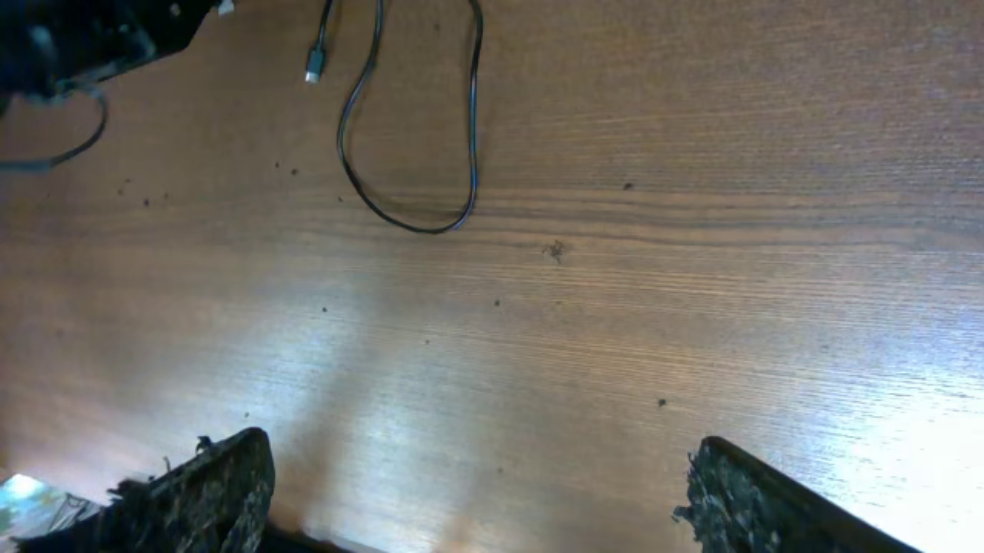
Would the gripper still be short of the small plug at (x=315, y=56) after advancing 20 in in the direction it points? No
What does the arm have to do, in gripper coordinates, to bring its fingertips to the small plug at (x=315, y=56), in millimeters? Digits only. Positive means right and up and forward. -118, 67, 292
